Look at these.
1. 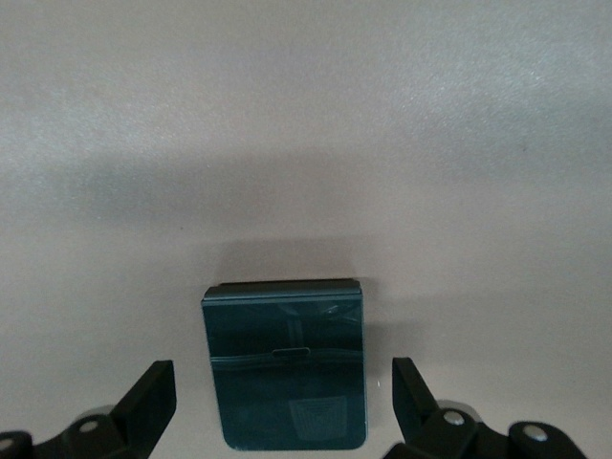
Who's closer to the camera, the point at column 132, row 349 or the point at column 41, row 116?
point at column 41, row 116
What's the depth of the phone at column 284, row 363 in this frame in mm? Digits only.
166
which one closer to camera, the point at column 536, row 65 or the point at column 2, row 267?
point at column 536, row 65
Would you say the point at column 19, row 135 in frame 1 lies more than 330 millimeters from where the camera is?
no
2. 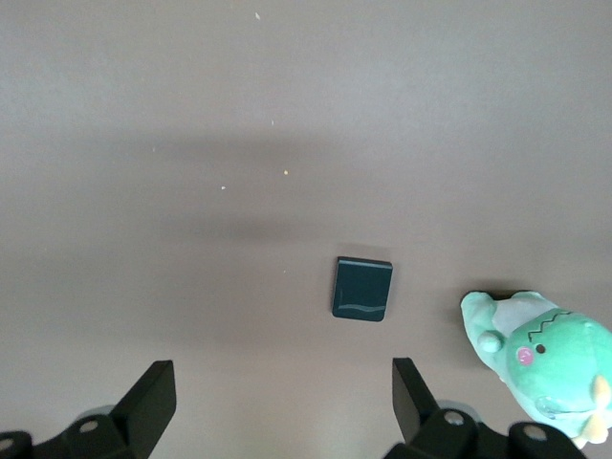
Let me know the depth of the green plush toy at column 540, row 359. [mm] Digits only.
344
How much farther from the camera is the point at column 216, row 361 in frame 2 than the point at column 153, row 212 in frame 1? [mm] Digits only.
381
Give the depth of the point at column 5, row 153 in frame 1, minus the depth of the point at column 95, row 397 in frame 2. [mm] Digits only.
-419
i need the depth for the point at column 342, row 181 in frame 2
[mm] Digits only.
461
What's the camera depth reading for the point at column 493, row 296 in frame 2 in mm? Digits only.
492
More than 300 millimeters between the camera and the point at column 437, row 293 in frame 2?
yes
